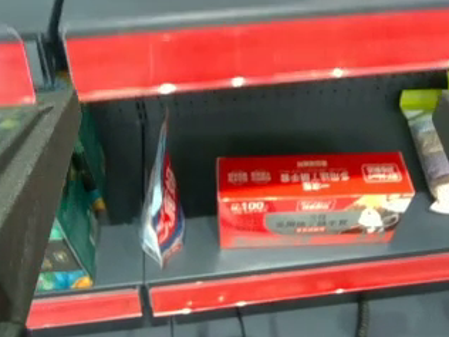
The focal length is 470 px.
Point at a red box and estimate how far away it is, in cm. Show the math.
Position in the image: (311, 202)
Edges: (216, 203), (412, 196)
Span in the image = sqrt((412 - 216)^2 + (203 - 196)^2) = 196 px
True span: about 24.0 cm
Distance = focal length * true span / span in the image = 470 * 24.0 / 196 = 57.6 cm
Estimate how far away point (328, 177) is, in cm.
57.7
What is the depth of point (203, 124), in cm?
78.4
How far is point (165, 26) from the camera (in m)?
0.294
